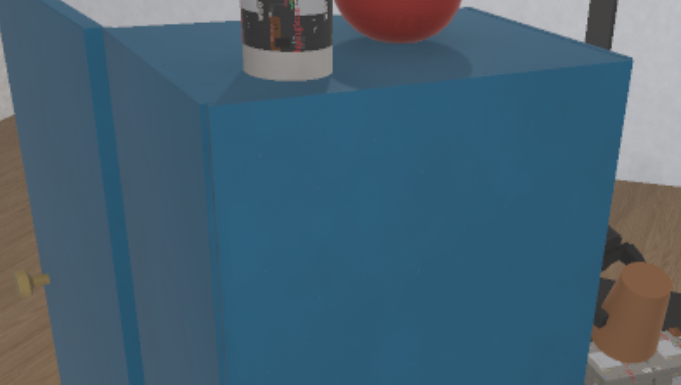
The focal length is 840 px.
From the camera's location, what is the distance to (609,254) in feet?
2.596

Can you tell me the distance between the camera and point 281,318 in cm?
46.3

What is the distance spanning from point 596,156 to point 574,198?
0.030m

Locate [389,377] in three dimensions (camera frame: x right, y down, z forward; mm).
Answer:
(30, 113, 514)

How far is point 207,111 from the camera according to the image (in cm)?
40.7

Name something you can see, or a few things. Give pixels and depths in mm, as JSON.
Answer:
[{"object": "box", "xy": [652, 375], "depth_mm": 1112}, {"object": "cup", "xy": [635, 313], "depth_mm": 717}]

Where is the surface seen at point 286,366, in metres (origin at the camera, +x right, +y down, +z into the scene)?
(-0.030, 0.098, 0.475)

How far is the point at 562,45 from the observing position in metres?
0.550

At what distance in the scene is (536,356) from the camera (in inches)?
22.52

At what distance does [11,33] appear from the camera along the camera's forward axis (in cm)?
74.8

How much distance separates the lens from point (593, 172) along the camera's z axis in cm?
53.5

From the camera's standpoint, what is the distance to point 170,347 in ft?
1.817
